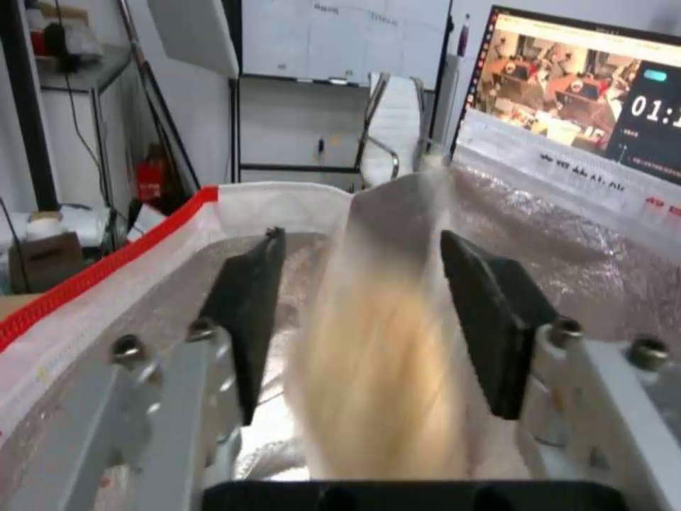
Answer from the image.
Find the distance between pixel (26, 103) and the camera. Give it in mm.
Roughly 1013 mm from the viewpoint.

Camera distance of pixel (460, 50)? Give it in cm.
Pixel (460, 50) sits about 322.4 cm away.

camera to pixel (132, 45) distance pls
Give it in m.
Estimated at 2.309 m.

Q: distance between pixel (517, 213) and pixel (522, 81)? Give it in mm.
1055 mm

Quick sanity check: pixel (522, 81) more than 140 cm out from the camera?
Nope

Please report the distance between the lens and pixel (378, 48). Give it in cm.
It's roughly 283.3 cm from the lens.

